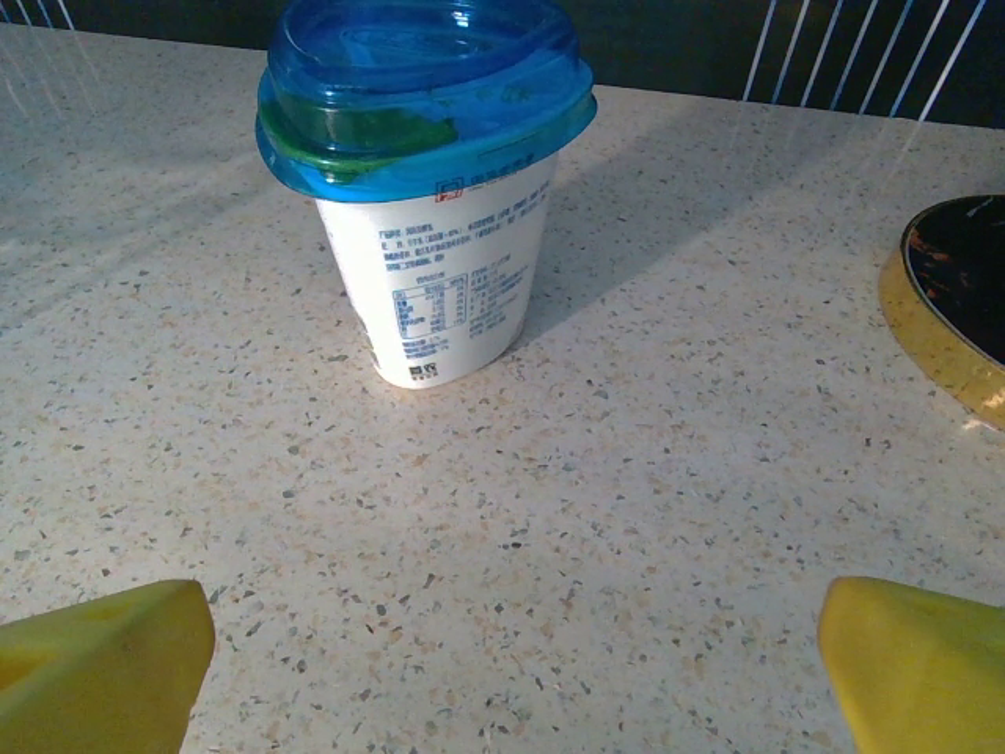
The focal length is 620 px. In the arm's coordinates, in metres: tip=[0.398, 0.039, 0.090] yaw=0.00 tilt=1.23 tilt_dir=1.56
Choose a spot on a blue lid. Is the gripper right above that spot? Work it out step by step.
Blue lid: pixel (393, 98)
Where the gripper would land: (501, 749)
Offset right in the picture ≈ -0.029 m
Offset up in the picture ≈ 0.112 m
Picture right, in the arm's axes = (cos(yaw), sin(yaw)) = (cos(0.00), sin(0.00)) = (1.000, 0.000)
Picture up, in the arm's axes = (-sin(yaw), cos(yaw)) = (0.000, 1.000)
Move = offset right * picture right + offset up * picture up = -0.029 * (1.000, 0.000) + 0.112 * (0.000, 1.000) = (-0.029, 0.112) m
Goal = tip + move = (0.398, 0.039) + (-0.029, 0.112) = (0.369, 0.151) m
Length of the move = sqrt((-0.029)^2 + 0.112^2) = 0.116 m
Lined up (within 0.02 m)? 0.116 >= 0.02, so no
